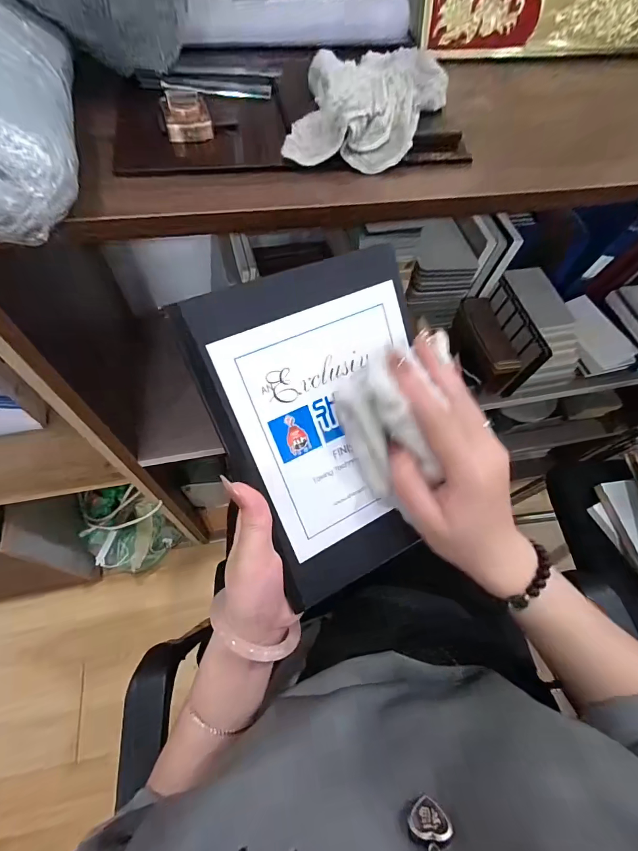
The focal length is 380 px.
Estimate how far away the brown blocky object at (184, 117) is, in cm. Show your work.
Opposite edges: (183, 91), (183, 144)
Actual span ≈ 4.3 cm
Apparent span = 144 − 91 = 53 px
Distance = focal length × actual span / apparent span = 380 × 4.3 / 53 = 30.8 cm
